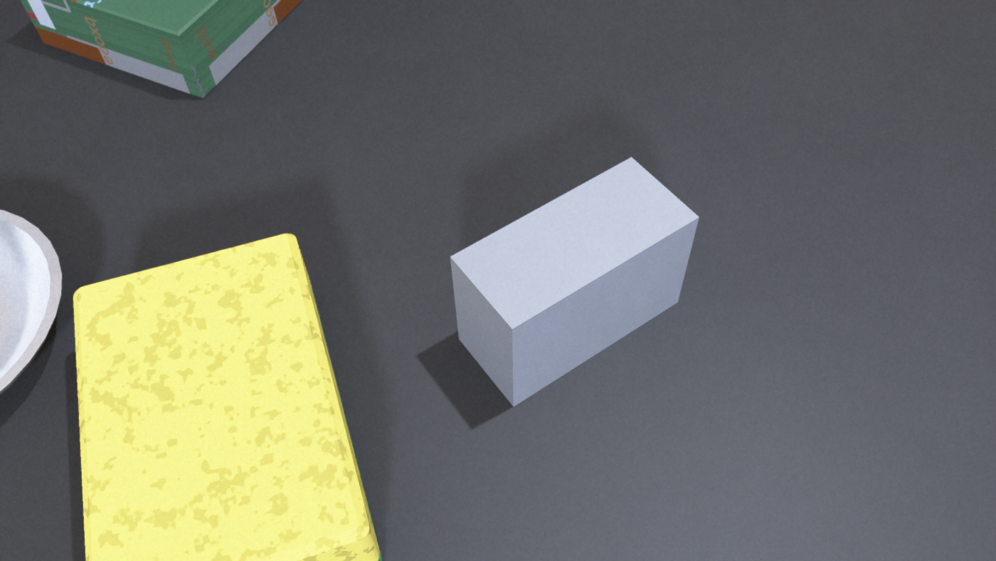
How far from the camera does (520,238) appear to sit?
0.680ft

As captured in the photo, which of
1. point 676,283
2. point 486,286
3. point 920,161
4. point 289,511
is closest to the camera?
point 289,511

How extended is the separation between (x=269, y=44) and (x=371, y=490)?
0.18 m

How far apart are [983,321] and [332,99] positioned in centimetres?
21.0

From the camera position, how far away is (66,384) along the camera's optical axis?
0.747 feet

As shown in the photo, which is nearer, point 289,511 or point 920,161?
point 289,511

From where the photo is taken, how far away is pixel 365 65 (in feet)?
0.99

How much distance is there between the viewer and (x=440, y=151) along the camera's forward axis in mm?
276

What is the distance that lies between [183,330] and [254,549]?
0.194 ft

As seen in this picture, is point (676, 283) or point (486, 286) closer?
point (486, 286)

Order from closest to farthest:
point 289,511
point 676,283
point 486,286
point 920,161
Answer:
point 289,511
point 486,286
point 676,283
point 920,161

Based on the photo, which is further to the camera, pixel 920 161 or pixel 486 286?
pixel 920 161

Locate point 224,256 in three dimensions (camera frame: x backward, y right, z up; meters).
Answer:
(-0.218, -0.069, 0.006)

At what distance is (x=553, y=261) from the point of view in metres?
0.20

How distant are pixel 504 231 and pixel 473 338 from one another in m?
0.03

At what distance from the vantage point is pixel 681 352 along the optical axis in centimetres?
22.9

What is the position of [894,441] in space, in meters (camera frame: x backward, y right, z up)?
(-0.212, 0.098, -0.040)

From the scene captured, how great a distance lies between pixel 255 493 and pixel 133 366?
0.151 ft

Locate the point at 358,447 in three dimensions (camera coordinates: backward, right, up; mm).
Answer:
(-215, -35, -42)

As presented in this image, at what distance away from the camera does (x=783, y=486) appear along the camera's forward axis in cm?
20.6

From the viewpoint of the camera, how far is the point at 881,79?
0.960ft

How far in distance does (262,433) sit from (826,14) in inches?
9.86

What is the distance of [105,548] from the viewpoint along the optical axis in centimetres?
17.3
